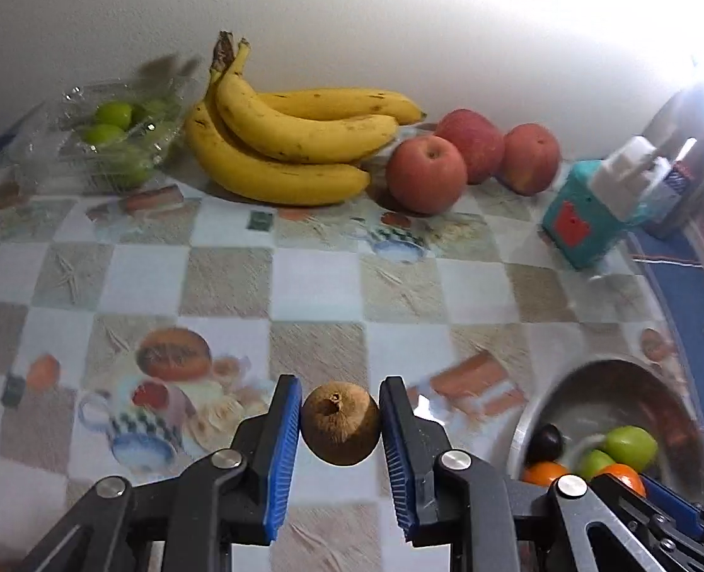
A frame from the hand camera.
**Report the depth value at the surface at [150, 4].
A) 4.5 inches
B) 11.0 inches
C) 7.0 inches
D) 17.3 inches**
B

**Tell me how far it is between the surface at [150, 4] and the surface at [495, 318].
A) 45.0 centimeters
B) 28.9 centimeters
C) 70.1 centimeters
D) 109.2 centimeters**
A

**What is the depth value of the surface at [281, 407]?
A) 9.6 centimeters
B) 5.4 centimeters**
A

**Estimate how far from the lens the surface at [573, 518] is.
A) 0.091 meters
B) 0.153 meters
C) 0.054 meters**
C

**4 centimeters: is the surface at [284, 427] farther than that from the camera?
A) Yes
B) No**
A

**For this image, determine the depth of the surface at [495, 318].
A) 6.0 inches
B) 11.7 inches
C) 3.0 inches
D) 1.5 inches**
B

